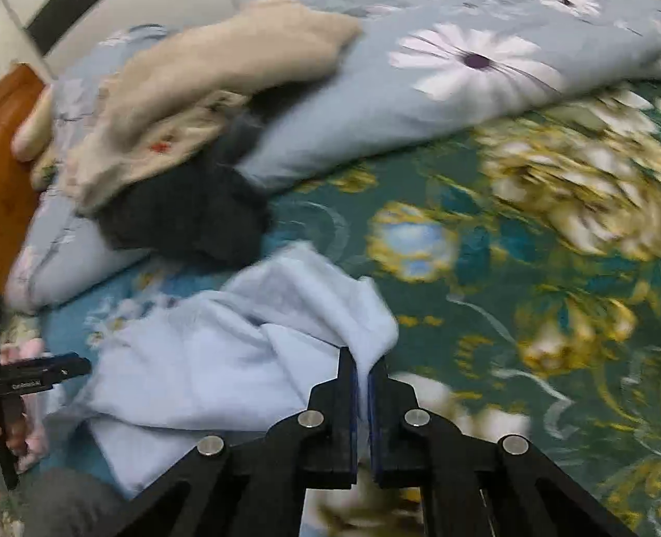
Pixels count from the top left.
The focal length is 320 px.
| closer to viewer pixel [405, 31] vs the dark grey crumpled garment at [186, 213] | the dark grey crumpled garment at [186, 213] |
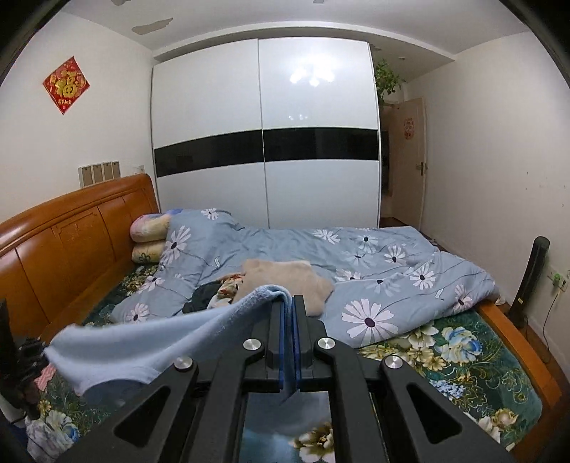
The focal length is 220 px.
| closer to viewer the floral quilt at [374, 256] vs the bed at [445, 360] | the bed |
